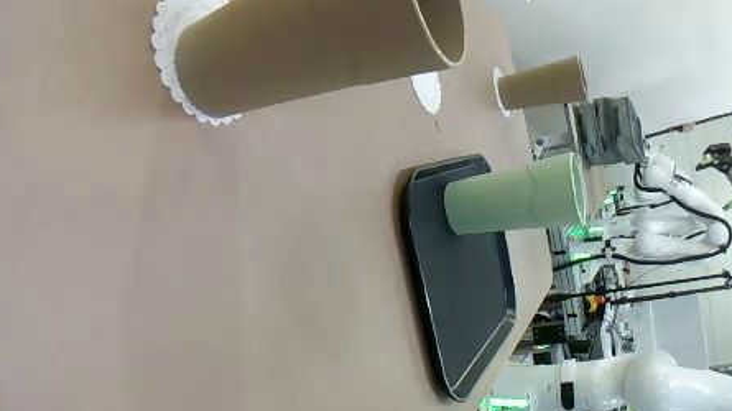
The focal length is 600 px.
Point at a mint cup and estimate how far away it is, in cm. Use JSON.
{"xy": [542, 194], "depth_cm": 65.4}
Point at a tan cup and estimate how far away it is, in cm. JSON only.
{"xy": [369, 13], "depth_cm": 26.4}
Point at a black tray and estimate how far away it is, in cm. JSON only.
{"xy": [461, 273], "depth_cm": 73.0}
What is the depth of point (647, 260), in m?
2.753
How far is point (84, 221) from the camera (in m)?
0.250
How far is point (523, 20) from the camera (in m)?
2.422
